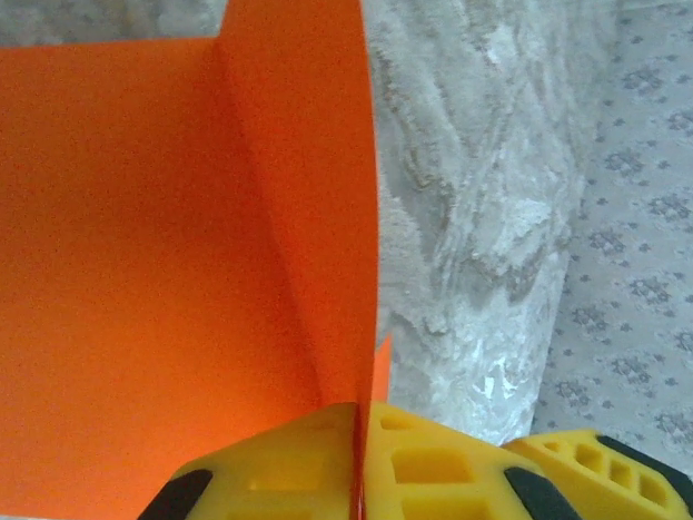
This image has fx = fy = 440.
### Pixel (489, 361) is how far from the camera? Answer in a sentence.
The depth is 15.9 in.

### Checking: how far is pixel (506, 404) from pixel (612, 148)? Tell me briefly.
Looks like 15.7 in.

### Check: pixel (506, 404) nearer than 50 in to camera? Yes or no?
Yes

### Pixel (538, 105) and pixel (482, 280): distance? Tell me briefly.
Close to 6.3 in.

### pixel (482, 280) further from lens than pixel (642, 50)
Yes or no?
No

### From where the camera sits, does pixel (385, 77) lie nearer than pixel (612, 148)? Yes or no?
Yes

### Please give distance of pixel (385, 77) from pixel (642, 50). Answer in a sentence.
They're about 23.3 in apart.

